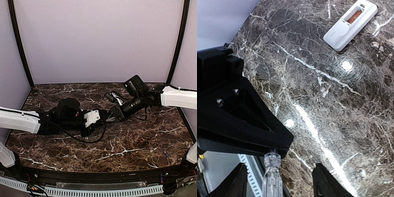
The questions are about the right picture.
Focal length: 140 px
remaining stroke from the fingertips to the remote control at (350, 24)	19.6 cm
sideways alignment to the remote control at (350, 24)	Right by 13.2 cm
